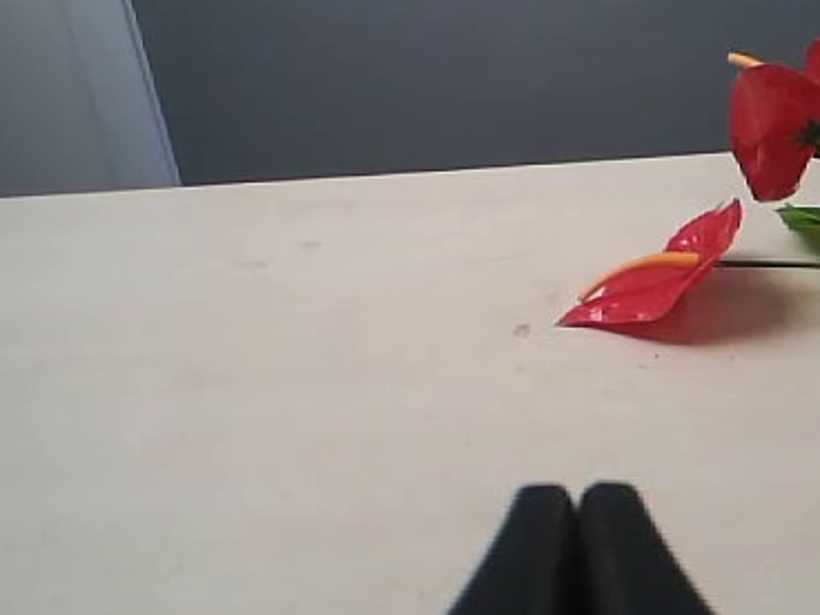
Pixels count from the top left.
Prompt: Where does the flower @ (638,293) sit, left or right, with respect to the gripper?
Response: right

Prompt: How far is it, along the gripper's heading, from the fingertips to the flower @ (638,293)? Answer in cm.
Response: 39.2

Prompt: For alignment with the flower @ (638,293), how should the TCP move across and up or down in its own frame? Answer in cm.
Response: right 3.5, down 12.2

